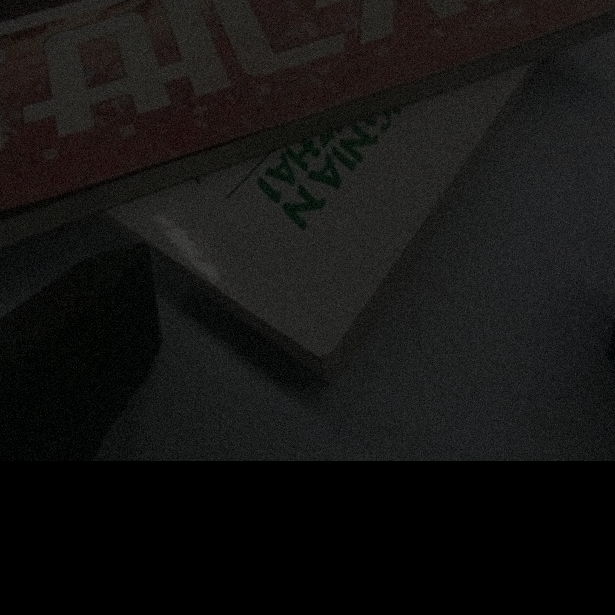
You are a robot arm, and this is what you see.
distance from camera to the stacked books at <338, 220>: 9 centimetres
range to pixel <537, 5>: 10 centimetres
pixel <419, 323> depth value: 9 centimetres
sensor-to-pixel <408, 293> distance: 10 centimetres
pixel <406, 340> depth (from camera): 9 centimetres
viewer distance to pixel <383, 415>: 9 centimetres
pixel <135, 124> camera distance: 9 centimetres
